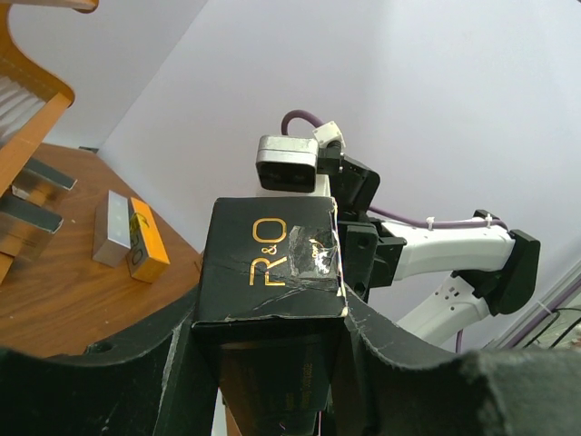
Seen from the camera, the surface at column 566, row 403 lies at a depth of 3 centimetres.
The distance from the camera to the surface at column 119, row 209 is 62 centimetres.
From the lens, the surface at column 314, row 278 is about 10 centimetres away.
